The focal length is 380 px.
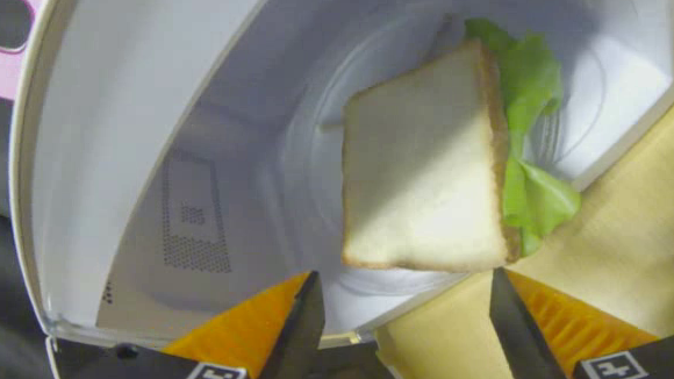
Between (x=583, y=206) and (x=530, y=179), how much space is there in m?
0.084

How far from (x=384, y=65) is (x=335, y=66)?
0.155 ft

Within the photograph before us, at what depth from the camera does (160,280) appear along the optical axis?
195 millimetres

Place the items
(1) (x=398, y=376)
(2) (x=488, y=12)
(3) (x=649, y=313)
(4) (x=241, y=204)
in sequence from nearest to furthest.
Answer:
(3) (x=649, y=313) < (2) (x=488, y=12) < (1) (x=398, y=376) < (4) (x=241, y=204)

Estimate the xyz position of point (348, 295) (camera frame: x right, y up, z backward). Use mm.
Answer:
(5, -86, -255)

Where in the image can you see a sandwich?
(431, 174)

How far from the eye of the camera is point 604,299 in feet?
0.576

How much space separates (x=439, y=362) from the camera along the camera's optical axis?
0.251 metres

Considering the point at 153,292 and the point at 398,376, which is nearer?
the point at 153,292

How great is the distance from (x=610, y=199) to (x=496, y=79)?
118mm

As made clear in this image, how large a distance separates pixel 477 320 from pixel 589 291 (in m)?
0.083

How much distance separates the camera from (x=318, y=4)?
255mm

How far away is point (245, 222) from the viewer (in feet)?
0.947

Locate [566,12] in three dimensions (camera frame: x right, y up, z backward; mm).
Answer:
(137, 117, -167)

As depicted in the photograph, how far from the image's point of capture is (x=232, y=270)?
9.53 inches

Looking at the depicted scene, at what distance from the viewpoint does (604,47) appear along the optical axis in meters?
0.153

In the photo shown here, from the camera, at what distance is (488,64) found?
0.516 feet

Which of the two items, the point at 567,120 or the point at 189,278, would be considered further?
the point at 189,278
